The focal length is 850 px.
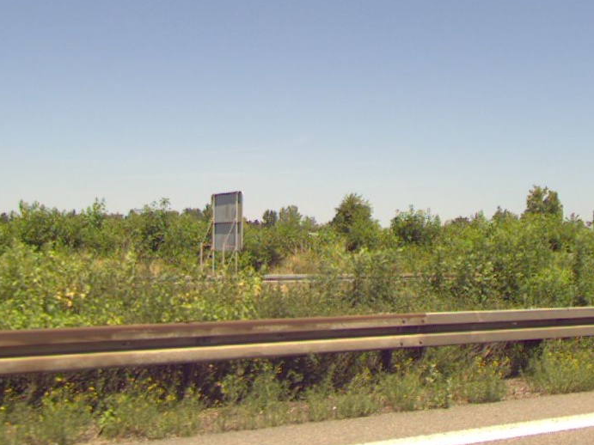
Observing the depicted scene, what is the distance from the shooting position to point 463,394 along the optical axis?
24.1ft

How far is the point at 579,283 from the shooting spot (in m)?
9.71

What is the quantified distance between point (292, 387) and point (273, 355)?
0.34 metres

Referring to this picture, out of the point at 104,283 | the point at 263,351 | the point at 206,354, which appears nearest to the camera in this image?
the point at 206,354

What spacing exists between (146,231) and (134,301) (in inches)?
1144

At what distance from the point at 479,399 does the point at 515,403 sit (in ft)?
0.99

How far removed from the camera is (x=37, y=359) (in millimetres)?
5881

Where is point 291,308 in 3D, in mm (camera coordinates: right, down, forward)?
(-49, 694, 7116)

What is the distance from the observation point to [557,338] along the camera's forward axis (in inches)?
353

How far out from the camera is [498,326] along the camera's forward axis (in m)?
8.20

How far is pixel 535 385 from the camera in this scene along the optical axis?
309 inches

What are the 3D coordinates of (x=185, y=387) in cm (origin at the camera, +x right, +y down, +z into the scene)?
(-87, 124, 656)

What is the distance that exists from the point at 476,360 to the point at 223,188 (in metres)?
23.4

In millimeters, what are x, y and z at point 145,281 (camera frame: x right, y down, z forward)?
(-1385, 520, 7722)

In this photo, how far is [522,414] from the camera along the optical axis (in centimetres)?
662

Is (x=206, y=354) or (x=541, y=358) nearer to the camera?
(x=206, y=354)

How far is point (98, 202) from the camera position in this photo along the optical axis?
3682 centimetres

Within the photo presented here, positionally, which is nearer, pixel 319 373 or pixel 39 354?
pixel 39 354

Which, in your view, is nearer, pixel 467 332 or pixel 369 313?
pixel 369 313

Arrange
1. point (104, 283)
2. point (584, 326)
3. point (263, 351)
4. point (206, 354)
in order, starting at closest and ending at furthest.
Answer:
point (206, 354) < point (263, 351) < point (104, 283) < point (584, 326)

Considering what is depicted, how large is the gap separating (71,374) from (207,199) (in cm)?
2530

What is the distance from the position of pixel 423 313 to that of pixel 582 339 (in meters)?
2.60

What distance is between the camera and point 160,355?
6375 millimetres
